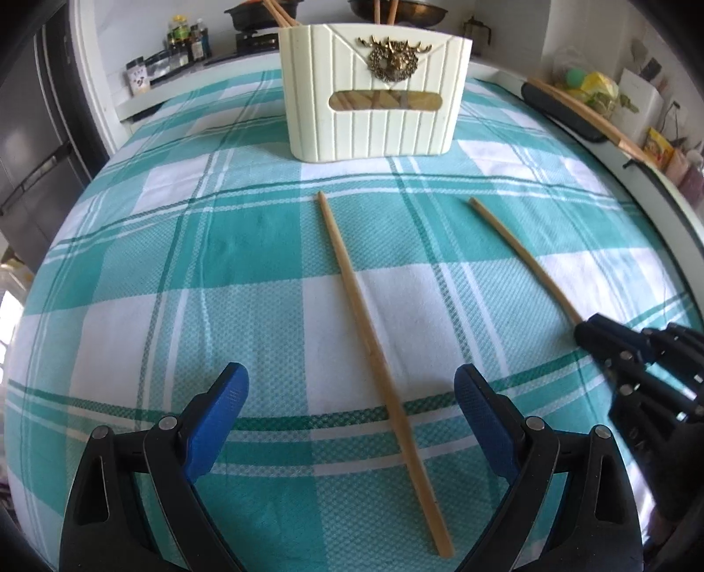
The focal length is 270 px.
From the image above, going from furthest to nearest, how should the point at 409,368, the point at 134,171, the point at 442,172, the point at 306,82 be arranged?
the point at 134,171
the point at 442,172
the point at 306,82
the point at 409,368

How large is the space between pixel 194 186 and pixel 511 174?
314 millimetres

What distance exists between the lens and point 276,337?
0.133m

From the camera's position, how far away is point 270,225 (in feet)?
0.581

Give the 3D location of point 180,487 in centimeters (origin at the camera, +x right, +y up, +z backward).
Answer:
(-4.0, -4.7, -4.3)

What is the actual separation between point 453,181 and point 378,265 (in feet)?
0.397

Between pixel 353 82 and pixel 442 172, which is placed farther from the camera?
pixel 442 172

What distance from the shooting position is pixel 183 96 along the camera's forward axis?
0.426 metres

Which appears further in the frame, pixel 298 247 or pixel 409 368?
pixel 298 247

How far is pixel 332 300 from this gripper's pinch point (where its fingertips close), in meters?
0.034

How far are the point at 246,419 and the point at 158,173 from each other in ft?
0.932

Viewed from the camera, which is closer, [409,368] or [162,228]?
[409,368]

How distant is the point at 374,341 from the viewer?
0.425 feet

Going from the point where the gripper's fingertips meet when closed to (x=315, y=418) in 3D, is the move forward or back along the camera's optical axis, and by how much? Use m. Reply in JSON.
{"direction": "back", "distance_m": 0.019}

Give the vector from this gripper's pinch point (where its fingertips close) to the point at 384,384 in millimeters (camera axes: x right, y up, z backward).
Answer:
(16, -8, 12)

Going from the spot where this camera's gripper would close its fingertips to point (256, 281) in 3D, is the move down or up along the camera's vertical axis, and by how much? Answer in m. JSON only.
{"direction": "up", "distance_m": 0.040}

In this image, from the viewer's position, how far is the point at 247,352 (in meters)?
0.128

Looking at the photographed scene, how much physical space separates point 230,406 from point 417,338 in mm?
92

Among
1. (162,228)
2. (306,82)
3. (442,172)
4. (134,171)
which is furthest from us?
(134,171)

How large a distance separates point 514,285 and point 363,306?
0.100 metres

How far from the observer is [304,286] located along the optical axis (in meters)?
0.150

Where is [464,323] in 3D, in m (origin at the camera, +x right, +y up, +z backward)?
(0.062, -0.017, -0.137)

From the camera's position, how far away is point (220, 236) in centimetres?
17.2

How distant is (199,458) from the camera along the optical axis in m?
0.063

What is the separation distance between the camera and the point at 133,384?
11.3cm

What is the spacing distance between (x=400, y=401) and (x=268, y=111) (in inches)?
15.06

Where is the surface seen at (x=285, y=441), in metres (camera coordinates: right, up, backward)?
(-0.029, -0.067, -0.105)
